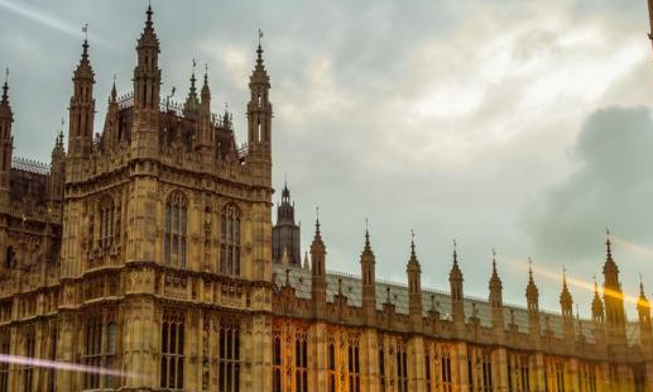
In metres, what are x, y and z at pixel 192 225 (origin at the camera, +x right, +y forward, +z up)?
(-5.75, 42.75, -1.27)

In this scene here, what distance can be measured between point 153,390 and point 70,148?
12.3 m

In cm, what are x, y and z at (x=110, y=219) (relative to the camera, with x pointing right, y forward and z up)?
(-937, 4306, -102)

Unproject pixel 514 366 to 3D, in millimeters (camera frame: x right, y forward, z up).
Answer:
(10539, 58152, -9576)

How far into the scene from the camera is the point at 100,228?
4350 cm

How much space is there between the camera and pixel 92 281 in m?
43.3

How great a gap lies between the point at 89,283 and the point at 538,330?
27.9 meters

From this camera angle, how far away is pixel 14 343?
156ft

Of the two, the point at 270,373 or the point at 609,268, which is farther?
the point at 609,268

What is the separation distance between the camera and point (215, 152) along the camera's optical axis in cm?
4441

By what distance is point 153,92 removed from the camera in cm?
4254

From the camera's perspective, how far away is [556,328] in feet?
239

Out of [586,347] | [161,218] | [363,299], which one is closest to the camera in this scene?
[161,218]

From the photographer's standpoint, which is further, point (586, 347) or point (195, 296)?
point (586, 347)

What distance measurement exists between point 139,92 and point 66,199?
633 centimetres

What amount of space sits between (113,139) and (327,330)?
44.3ft

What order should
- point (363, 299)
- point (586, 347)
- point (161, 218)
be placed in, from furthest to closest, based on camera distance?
point (586, 347) > point (363, 299) > point (161, 218)

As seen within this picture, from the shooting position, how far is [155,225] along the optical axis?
41.3m

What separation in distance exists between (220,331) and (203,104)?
9.93 meters

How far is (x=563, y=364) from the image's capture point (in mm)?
61676

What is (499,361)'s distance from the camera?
56.6 meters

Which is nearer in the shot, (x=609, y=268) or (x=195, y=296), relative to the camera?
(x=195, y=296)

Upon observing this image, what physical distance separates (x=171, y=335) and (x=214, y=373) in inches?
96.3
